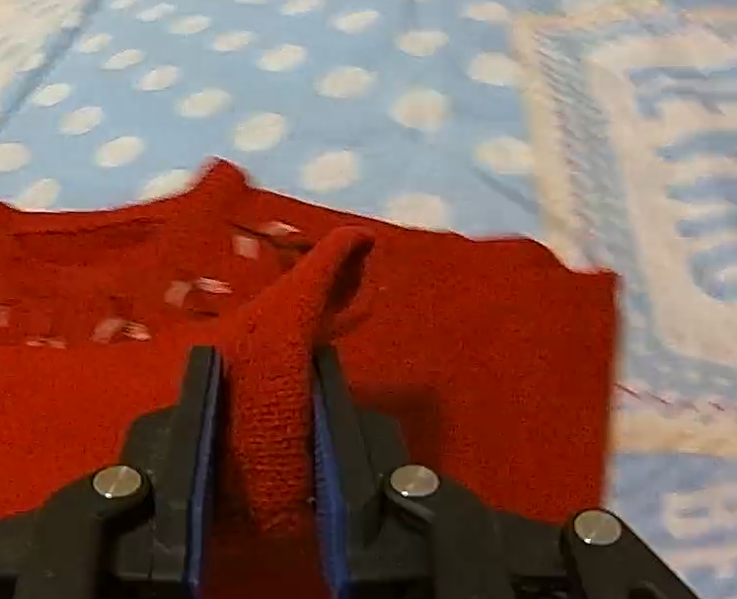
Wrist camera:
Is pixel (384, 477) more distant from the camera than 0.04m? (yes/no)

Yes

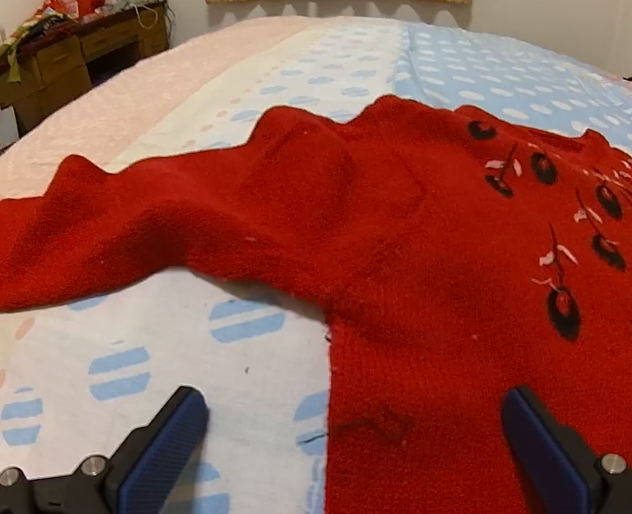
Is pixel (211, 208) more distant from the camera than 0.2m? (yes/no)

No

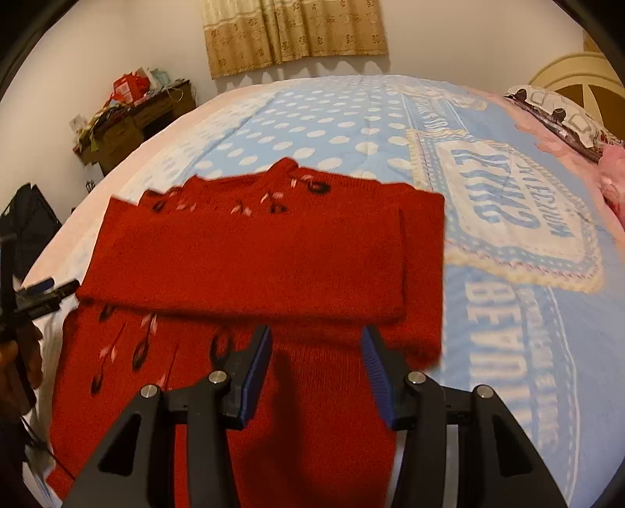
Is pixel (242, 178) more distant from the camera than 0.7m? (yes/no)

No

